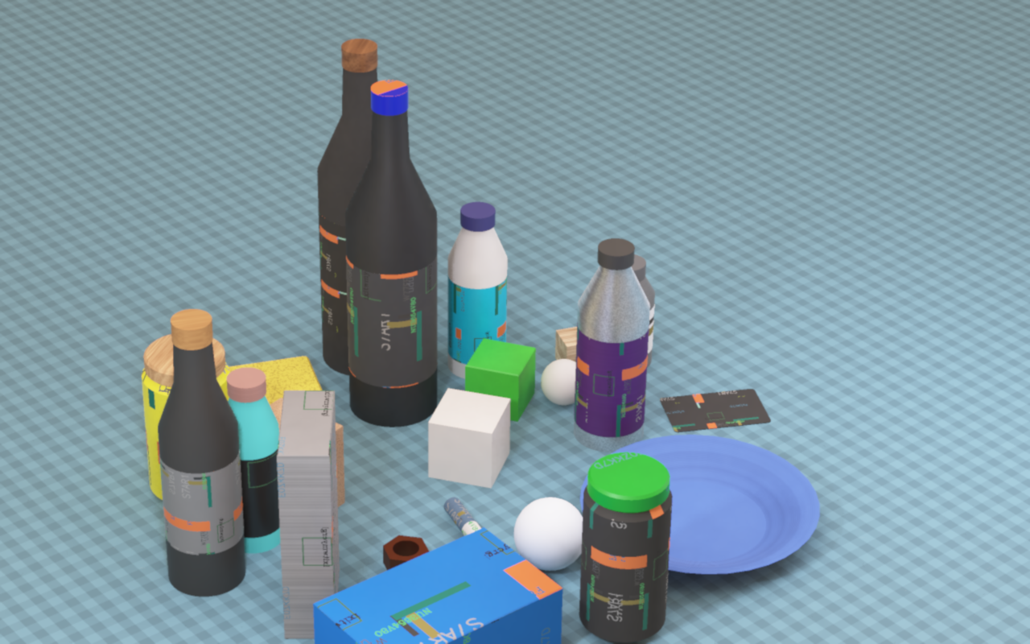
Query: Guess how far the spot at (352,214) is from the lens.
(A) 2.01 metres
(B) 0.93 metres
Result: (A)
Query: Of the two, the jar near (625,547) and the cube near (503,373), which is closest to the camera?
(A) the jar
(B) the cube
Result: (A)
Query: Tell me how far into the scene the bottle near (611,352) sits, measured from the camera.
(A) 2.02 metres
(B) 0.32 metres
(C) 0.59 metres
(D) 1.09 metres
Result: (A)
Query: Which has more distance from the camera: the spot at (560,636) or the spot at (370,18)?
(A) the spot at (370,18)
(B) the spot at (560,636)
Result: (A)
Query: how far away is the plate near (730,503) from the camera in this shot
(A) 2.00 metres
(B) 2.96 metres
Result: (A)
